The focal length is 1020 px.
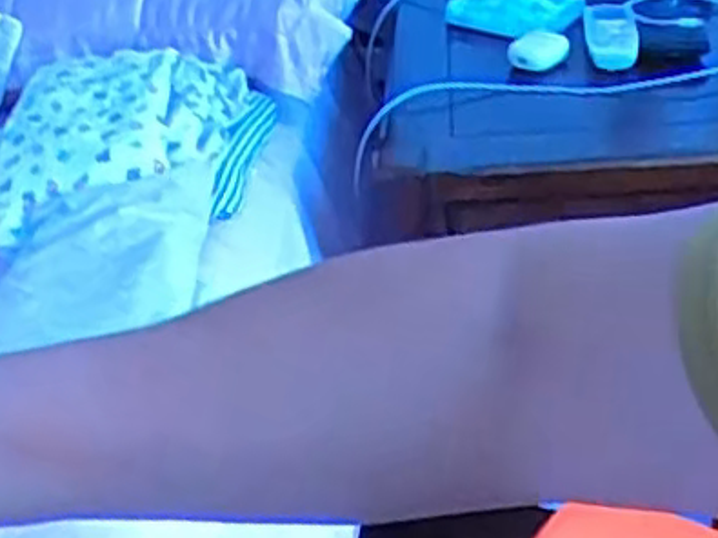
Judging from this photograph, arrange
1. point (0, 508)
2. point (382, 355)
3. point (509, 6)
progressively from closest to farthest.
point (382, 355) → point (0, 508) → point (509, 6)

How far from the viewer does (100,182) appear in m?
0.862

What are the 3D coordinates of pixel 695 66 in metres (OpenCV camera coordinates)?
(0.326, -0.197, 0.982)

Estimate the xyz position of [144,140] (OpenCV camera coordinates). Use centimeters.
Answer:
(-18.5, -11.1, 89.2)

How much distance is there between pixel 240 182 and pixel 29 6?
13.59 inches

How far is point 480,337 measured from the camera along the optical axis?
31.8 centimetres

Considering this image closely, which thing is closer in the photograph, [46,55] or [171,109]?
[171,109]

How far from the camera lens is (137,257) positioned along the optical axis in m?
0.797

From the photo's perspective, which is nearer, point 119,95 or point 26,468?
point 26,468

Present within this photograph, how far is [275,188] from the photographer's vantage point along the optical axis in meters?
0.979

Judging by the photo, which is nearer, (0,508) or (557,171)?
(0,508)

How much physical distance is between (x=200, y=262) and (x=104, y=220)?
84mm

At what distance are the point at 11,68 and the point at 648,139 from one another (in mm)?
665

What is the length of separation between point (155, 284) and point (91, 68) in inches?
13.46

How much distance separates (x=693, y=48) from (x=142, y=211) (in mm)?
562

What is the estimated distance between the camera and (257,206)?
93.8cm

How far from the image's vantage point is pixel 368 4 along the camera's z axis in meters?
1.417

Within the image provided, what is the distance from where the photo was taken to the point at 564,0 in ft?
3.796

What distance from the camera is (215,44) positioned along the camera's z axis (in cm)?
107.0

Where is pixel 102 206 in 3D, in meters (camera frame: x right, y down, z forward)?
(-0.208, -0.051, 0.839)

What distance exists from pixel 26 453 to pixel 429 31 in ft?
3.267

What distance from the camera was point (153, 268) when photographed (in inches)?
31.23

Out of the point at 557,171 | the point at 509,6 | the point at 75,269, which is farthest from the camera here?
the point at 509,6
